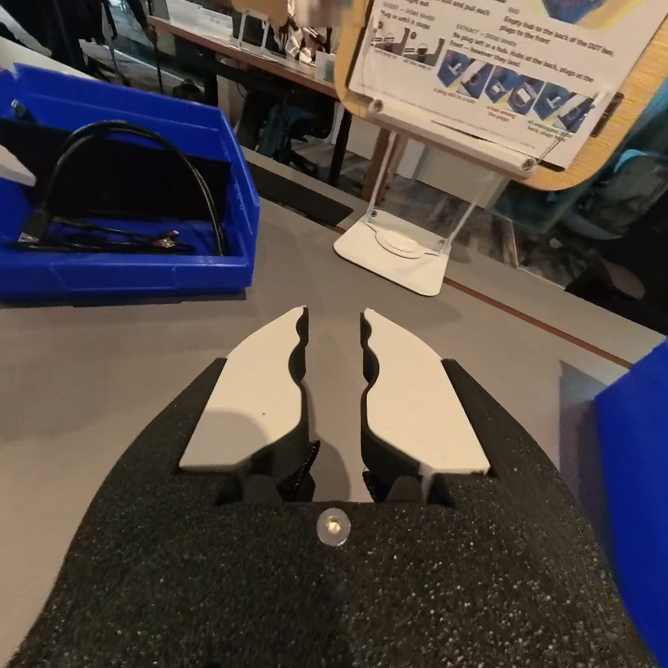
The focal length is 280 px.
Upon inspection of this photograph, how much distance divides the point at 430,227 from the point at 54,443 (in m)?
2.742

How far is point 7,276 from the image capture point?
0.644 ft

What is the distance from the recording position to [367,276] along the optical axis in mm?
385

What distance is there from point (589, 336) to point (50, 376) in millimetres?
629

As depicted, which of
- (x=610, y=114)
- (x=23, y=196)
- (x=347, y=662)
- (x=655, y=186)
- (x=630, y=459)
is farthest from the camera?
(x=655, y=186)

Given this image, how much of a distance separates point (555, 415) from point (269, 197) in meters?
0.504

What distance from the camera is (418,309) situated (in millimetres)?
361

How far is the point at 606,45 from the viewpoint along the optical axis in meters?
0.282

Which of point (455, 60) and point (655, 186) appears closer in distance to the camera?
point (455, 60)

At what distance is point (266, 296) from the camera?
305mm

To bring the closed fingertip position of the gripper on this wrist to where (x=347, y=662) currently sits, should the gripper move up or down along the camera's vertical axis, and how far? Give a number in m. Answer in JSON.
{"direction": "down", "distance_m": 0.052}

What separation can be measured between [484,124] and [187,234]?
0.378m

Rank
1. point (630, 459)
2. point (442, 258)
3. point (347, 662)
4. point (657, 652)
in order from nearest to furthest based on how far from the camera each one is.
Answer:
point (347, 662)
point (657, 652)
point (630, 459)
point (442, 258)

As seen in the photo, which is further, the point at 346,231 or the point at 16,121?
the point at 346,231

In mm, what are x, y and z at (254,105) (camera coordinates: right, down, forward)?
(-528, -1519, 1860)

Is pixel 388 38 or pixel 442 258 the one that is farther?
pixel 442 258

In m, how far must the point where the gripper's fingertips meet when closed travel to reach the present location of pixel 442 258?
0.396

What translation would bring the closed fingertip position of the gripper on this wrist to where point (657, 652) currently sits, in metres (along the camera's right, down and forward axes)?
(0.178, 0.186, 0.012)

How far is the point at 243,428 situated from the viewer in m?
0.070

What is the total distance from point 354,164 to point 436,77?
3.378 m

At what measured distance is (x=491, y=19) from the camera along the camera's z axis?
0.972ft

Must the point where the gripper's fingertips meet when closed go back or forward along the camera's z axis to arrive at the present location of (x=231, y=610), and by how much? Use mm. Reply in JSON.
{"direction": "back", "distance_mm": 103}

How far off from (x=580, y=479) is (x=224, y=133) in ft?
1.785

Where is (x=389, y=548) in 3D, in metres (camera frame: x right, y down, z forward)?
(0.009, 0.035, 0.046)

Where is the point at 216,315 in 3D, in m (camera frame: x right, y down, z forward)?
(-0.112, -0.018, 0.269)

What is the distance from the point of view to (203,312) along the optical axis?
0.874ft

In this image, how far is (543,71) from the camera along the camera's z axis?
0.301 metres
